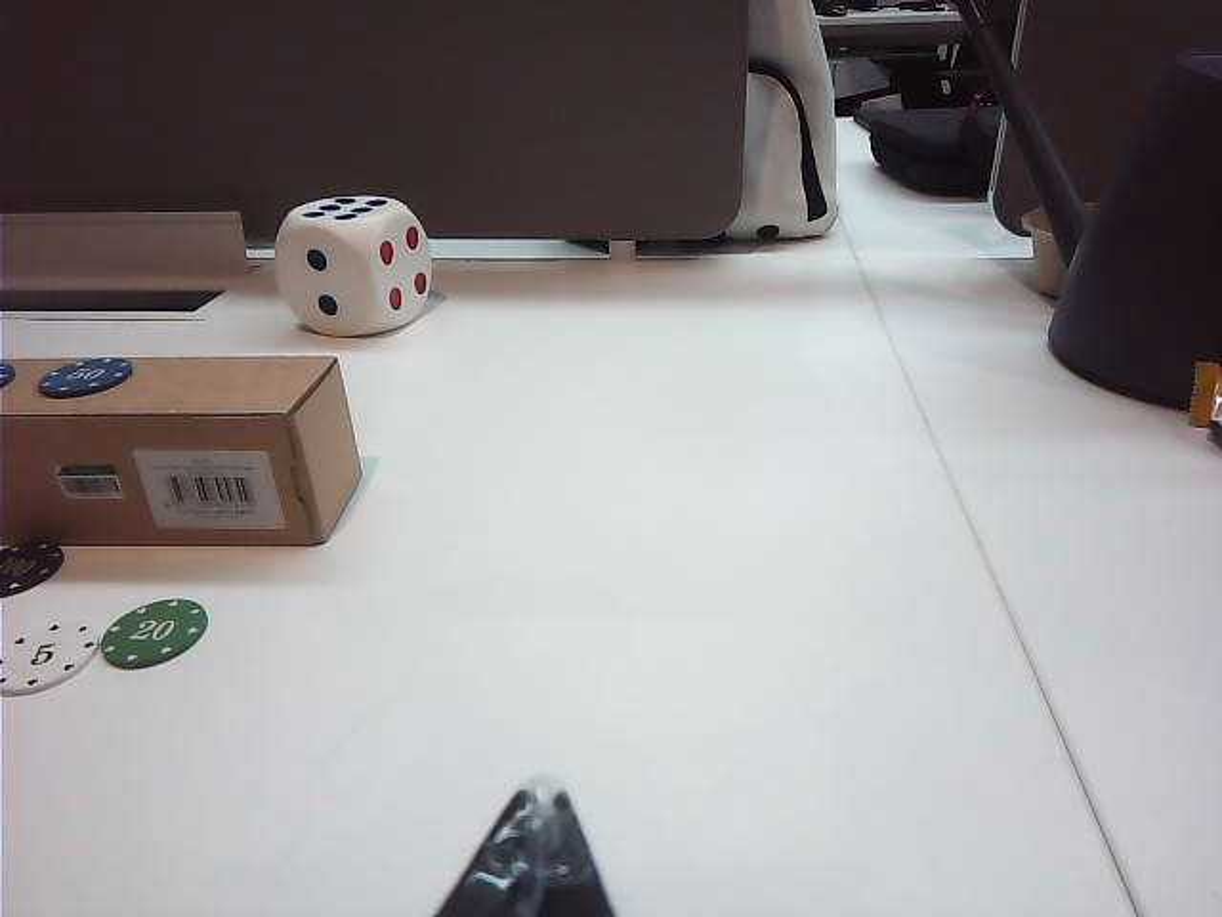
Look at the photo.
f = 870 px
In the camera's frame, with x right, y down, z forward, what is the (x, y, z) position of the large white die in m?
(-0.181, -0.128, 0.589)
